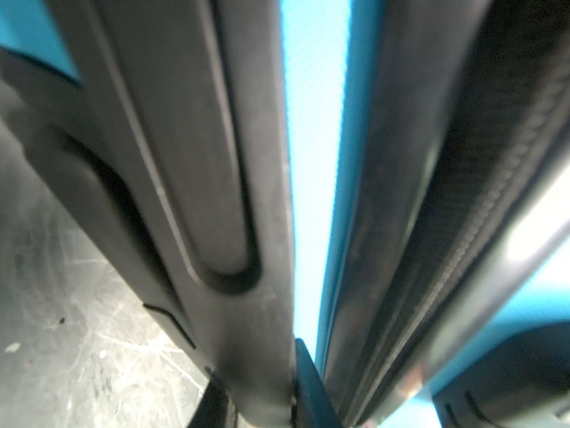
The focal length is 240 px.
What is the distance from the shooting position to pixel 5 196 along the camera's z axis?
76 millimetres

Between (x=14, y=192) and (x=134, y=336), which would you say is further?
(x=134, y=336)

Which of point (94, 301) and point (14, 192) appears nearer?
point (14, 192)

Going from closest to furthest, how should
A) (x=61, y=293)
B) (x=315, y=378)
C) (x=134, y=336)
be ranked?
(x=315, y=378) → (x=61, y=293) → (x=134, y=336)

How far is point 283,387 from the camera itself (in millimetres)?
69

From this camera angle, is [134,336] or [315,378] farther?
[134,336]

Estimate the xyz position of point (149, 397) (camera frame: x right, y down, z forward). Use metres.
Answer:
(-0.085, 0.108, 0.145)

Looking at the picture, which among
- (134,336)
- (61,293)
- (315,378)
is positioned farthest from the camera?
(134,336)

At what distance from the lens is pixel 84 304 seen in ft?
0.341

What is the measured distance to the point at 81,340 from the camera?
0.102 metres

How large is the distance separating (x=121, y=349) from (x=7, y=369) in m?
0.053

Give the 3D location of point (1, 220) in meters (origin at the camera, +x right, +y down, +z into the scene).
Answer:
(-0.096, 0.002, 0.075)

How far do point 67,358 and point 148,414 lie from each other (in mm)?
77

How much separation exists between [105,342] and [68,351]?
0.062ft

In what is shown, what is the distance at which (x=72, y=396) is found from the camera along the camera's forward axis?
0.097 m

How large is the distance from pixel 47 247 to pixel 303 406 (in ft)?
0.355

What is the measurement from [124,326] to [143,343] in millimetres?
21

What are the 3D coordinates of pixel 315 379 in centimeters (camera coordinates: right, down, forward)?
(0.9, 4.5, 7.1)

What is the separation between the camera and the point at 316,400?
64 millimetres

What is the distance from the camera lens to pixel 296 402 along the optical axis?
7.1 centimetres

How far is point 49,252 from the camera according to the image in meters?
0.089

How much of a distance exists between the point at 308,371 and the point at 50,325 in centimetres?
10.2

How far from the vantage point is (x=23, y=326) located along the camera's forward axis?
3.18 inches
